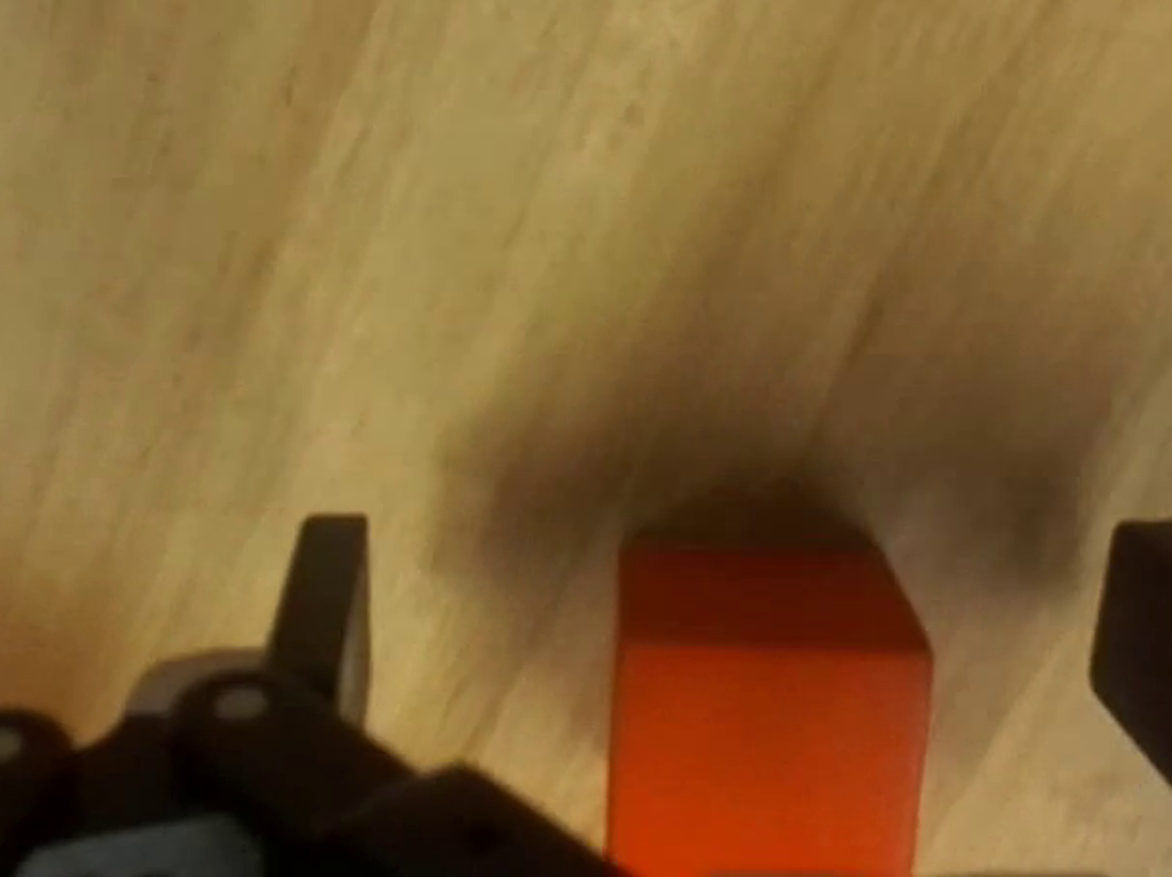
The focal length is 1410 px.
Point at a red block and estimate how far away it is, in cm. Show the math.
Pixel: (770, 754)
Edges: (614, 718), (928, 718)
Apparent span = 928 - 614 = 314 px
Actual span ~ 3.3 cm
Depth = focal length * actual span / apparent span = 1410 * 3.3 / 314 = 14.8 cm
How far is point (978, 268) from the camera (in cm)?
16.1
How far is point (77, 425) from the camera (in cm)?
17.8
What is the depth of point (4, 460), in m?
0.181
